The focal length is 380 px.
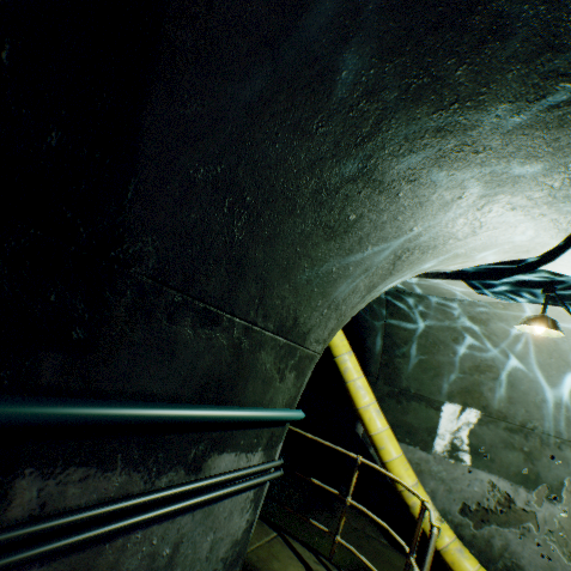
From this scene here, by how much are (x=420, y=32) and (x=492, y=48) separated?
1.27 ft

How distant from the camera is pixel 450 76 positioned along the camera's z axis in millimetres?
1865

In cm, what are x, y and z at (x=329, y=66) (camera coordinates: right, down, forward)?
(16, -85, 158)

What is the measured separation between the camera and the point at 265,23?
133cm

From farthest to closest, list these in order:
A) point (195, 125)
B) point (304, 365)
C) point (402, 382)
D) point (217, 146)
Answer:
1. point (402, 382)
2. point (304, 365)
3. point (217, 146)
4. point (195, 125)

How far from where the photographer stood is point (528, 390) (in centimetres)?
636

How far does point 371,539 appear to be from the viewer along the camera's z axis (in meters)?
6.97

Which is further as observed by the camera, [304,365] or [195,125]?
[304,365]

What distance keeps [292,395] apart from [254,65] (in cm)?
281

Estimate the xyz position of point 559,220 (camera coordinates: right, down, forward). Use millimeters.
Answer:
(2183, -506, 3358)

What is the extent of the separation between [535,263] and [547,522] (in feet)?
13.9

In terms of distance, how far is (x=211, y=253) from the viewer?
1.89 metres

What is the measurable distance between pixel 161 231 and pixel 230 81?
24.6 inches

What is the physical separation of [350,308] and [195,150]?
247 cm

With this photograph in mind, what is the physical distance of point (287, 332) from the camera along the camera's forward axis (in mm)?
2987

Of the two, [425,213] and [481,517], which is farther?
[481,517]

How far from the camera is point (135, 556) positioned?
2.07 meters

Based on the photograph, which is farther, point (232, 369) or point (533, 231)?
point (533, 231)

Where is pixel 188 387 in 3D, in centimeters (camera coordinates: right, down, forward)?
(-57, 60, 216)

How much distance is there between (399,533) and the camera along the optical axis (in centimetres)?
701

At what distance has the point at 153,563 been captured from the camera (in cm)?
223

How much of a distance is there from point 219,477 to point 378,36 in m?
2.63

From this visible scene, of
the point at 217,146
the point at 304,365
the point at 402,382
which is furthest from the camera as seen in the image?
the point at 402,382
